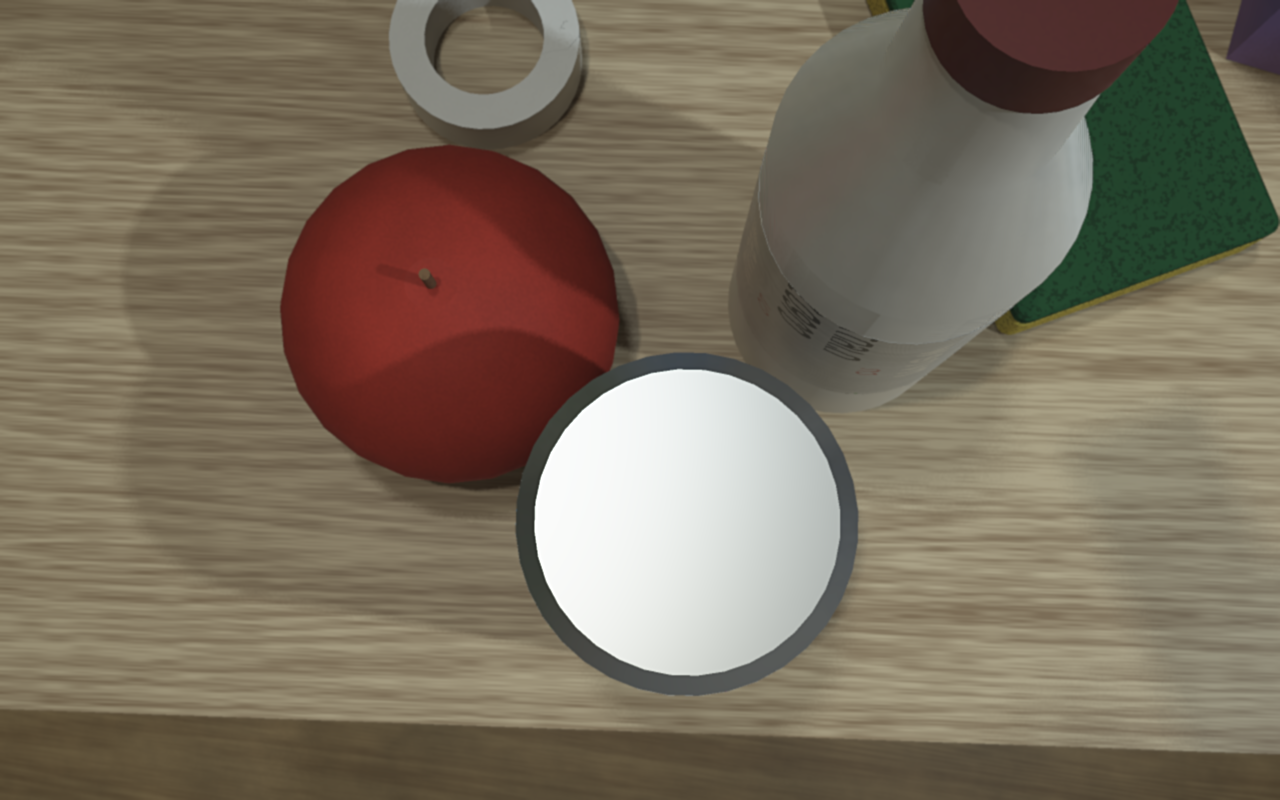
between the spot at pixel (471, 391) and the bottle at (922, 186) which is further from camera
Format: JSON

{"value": "spot at pixel (471, 391)"}

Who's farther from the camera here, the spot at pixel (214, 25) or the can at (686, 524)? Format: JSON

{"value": "spot at pixel (214, 25)"}

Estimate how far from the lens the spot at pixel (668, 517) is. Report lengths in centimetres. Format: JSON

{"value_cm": 29.4}

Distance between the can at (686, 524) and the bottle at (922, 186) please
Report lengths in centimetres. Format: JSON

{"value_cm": 8.2}

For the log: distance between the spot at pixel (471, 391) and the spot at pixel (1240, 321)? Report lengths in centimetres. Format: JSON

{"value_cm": 21.5}

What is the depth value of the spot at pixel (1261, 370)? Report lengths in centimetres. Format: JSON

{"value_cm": 42.1}

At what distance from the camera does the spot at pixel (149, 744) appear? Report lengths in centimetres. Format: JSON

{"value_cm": 114.9}

